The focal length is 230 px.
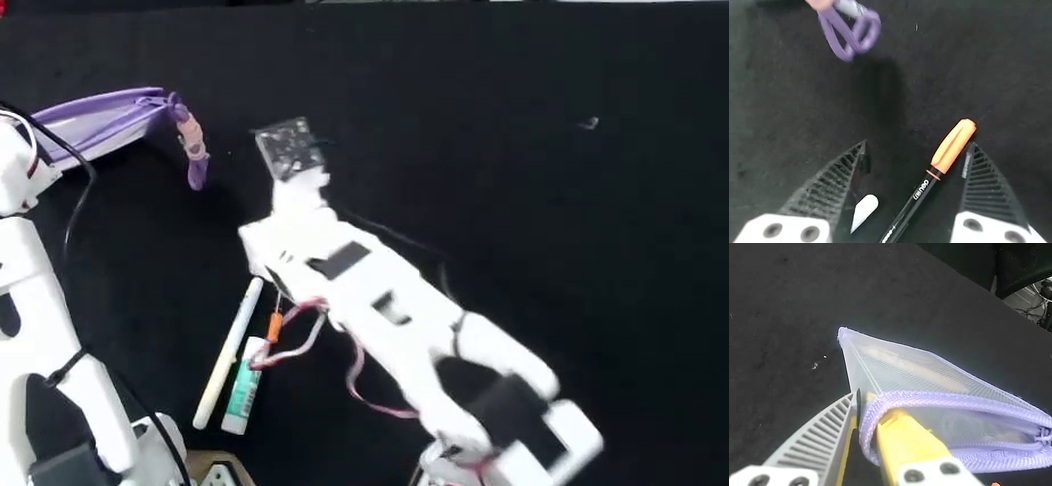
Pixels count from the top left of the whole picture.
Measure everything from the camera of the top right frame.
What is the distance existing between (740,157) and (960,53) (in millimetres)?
208

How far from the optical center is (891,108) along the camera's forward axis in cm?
18.5

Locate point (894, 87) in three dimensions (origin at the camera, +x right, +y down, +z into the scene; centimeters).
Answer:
(0.0, -2.9, 18.9)

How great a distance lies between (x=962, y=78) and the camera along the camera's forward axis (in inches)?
7.08

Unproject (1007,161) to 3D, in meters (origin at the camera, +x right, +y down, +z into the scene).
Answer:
(0.079, 0.027, 0.159)

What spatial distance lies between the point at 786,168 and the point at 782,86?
0.076 meters

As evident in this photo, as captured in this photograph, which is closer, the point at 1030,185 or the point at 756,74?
the point at 1030,185

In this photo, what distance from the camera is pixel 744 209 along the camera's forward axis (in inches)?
7.33

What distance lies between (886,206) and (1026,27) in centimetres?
17.7

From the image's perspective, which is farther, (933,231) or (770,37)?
(770,37)

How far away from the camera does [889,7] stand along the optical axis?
21.1cm

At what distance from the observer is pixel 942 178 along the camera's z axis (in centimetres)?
16.4

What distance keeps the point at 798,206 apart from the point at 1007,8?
0.208m

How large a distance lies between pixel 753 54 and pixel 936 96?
0.613 ft

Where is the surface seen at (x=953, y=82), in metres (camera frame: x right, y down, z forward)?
(0.046, -0.031, 0.180)

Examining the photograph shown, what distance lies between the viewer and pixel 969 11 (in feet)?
0.641

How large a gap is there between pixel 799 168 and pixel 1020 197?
0.540 feet

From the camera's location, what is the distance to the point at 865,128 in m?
0.184

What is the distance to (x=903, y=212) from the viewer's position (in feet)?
0.515

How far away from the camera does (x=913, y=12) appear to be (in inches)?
8.06
